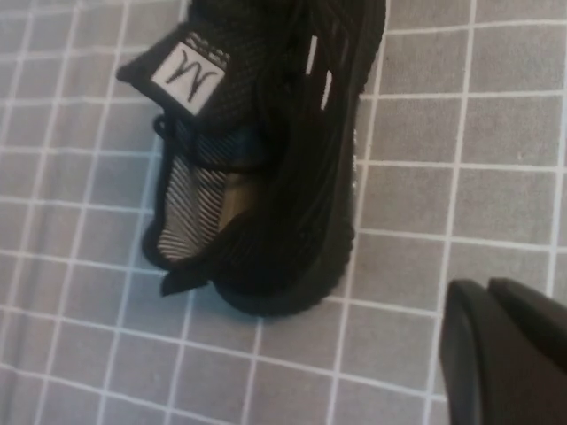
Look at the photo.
Prompt: How wide does the white label seen at <188, 75> measure?
a. 0.049 m b. 0.015 m c. 0.027 m d. 0.008 m
Response: c

Prompt: Estimate how far from the lens the white label seen at <188, 75> is.
a. 0.806 m b. 0.457 m c. 0.259 m
Response: c

